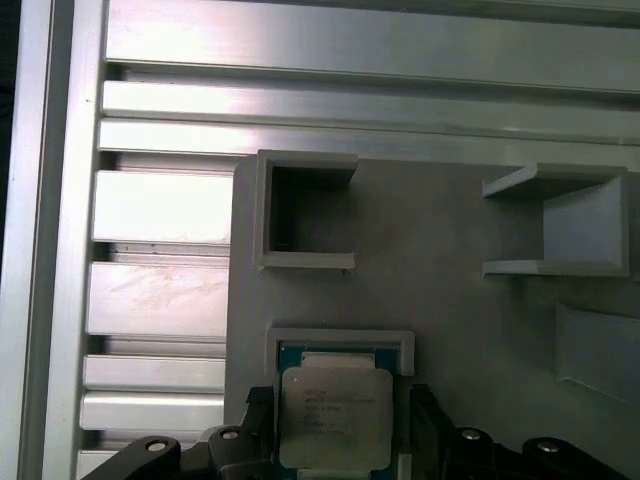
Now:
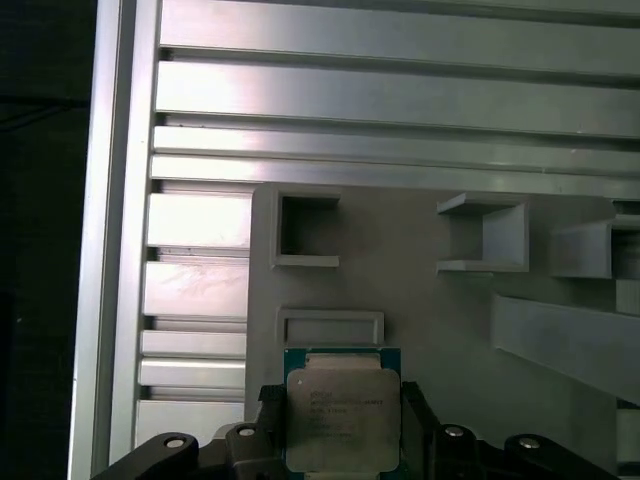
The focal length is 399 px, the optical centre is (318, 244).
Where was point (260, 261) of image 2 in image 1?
[243, 260]
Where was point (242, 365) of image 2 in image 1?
[219, 401]
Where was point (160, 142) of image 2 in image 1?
[112, 102]
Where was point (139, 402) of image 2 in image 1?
[80, 453]
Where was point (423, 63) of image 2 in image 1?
[461, 1]
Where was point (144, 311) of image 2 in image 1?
[88, 329]
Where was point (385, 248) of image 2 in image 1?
[414, 244]
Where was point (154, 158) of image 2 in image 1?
[104, 123]
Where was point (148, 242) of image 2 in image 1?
[95, 235]
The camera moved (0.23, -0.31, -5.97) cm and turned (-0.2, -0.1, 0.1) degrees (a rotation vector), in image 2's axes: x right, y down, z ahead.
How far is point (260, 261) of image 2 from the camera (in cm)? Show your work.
Match in image 1: (243, 260)
Lens distortion: small
Corrected for the turn = (243, 260) rotated by (0.2, 0.1, -0.1) degrees = (244, 259)
Shift in x = 244 - 260 = -16 px
Pixels from centre = 244 - 318 = -74 px
Depth = (focal length × move right - pixels from centre × move ahead) / shift = (399 × 0.23 - (-74) × (-5.97)) / (-16) = (91.77 - 441.78) / (-16) = -350.01 / (-16) = 21.9 cm
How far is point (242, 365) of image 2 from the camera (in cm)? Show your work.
Match in image 1: (219, 401)
Lens distortion: small
Corrected for the turn = (219, 401) rotated by (0.2, 0.1, -0.1) degrees = (220, 399)
Shift in y = 399 - 365 = 34 px
Pixels from centre = 399 - 244 = 155 px
Depth = (focal length × move down - pixels from centre × move ahead) / shift = (399 × (-0.31) - 155 × (-5.97)) / 34 = (-123.69 - (-925.35)) / 34 = 801.66 / 34 = 23.6 cm
